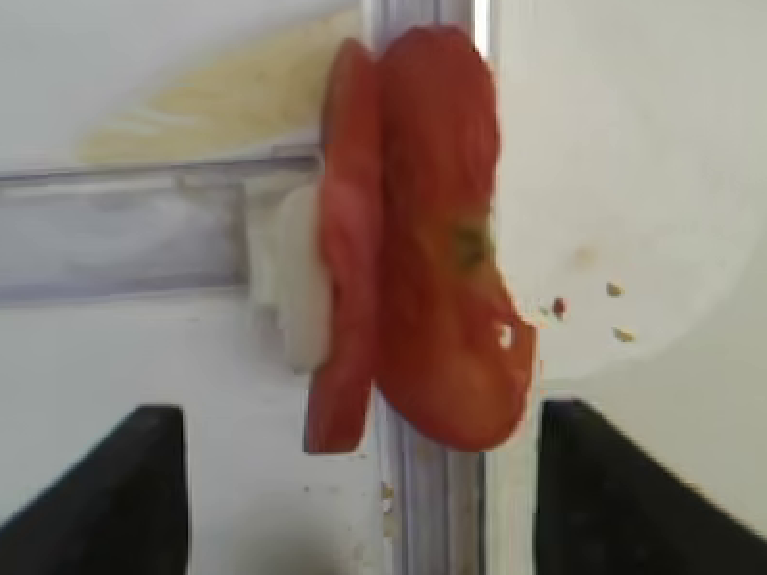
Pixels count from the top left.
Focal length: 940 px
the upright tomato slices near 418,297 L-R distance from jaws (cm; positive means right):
+1.3
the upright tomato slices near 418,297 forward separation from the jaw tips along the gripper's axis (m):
0.080
